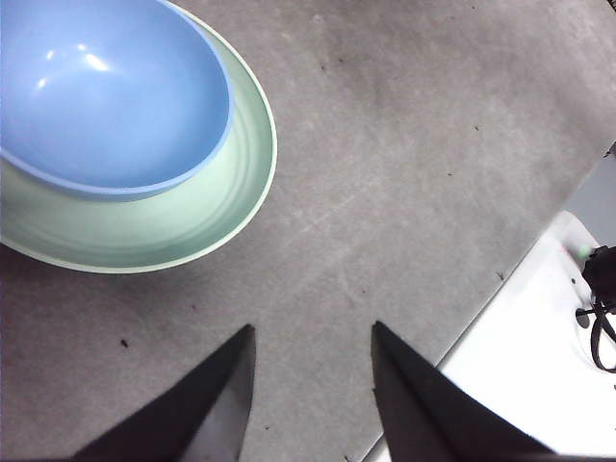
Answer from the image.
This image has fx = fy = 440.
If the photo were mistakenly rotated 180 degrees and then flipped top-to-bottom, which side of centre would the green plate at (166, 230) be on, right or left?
right
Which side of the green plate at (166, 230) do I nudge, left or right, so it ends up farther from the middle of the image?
right
